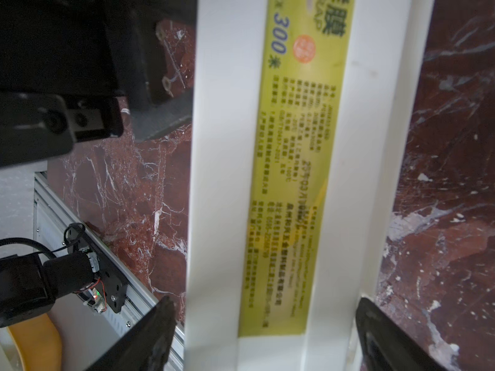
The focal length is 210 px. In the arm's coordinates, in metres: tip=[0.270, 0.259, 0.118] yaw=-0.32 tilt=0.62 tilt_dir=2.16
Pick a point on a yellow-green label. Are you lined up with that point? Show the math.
Yellow-green label: at (308, 27)
Going straight down, the gripper lands at: (265, 304)
Offset right in the image ~ 0.020 m
Offset up in the image ~ 0.101 m
Image right, in the arm's axes = (cos(yaw), sin(yaw)) = (cos(-0.32), sin(-0.32)) = (0.949, -0.315)
Image up, in the arm's axes = (-sin(yaw), cos(yaw)) = (0.315, 0.949)
Move = offset right * image right + offset up * image up = 0.020 * (0.949, -0.315) + 0.101 * (0.315, 0.949) = (0.051, 0.090) m
Goal = tip + move = (0.270, 0.259) + (0.051, 0.090) = (0.321, 0.349) m
Distance to move = sqrt(0.051**2 + 0.090**2) = 0.103 m
Lined up (within 0.02 m)? 0.103 >= 0.02, so no
